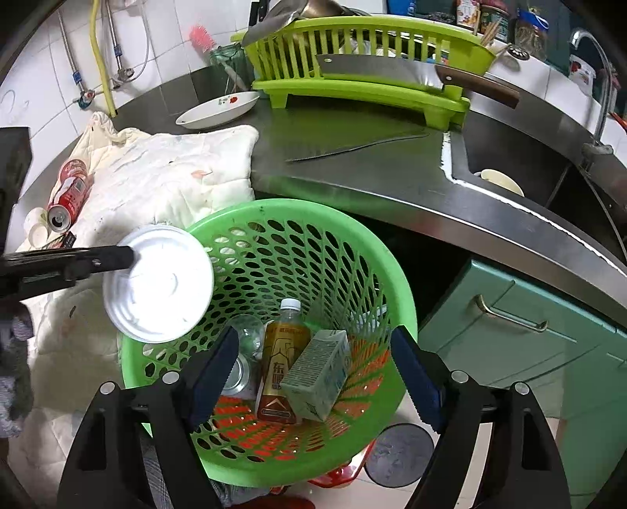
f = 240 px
camera to the surface at 329,286 distance pls
(Unit: inches)

12.4 in

I'm trying to figure out if the surface at 186,309 or the surface at 341,69 is closer to the camera. Which?

The surface at 186,309

Could you tell me how far apart the surface at 281,73 and the surface at 177,224 really are? (Unit: inches)

12.8 in

does the surface at 441,309 exceed 5 in in distance from the camera

Yep

Estimate the depth separation of the surface at 281,73 relative to the surface at 177,224. (Unit: inches)

3.3 in

Please report the distance between the lens and the surface at 224,119. (Unit: inches)

14.2 in

